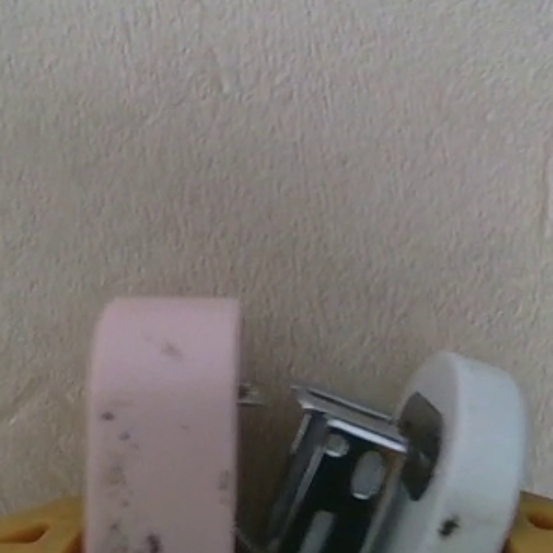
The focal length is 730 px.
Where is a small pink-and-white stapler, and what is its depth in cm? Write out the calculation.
Pixel: (160, 468)
Edge pixels: (86, 503), (516, 503)
Apparent span = 516 - 86 = 430 px
Actual span ~ 4.3 cm
Depth = focal length * actual span / apparent span = 730 * 4.3 / 430 = 7.3 cm
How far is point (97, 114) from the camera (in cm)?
9.5
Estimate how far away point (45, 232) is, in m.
0.095
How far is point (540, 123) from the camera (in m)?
0.098
